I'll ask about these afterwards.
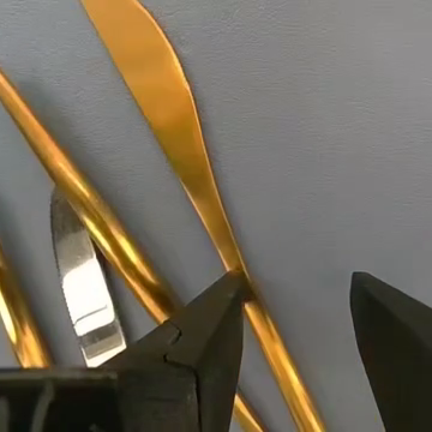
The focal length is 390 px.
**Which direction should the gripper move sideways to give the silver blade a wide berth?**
Right

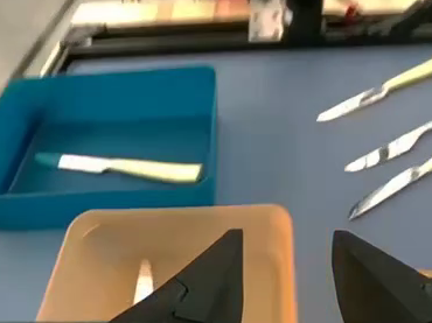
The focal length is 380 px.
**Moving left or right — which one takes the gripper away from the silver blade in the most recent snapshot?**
Left

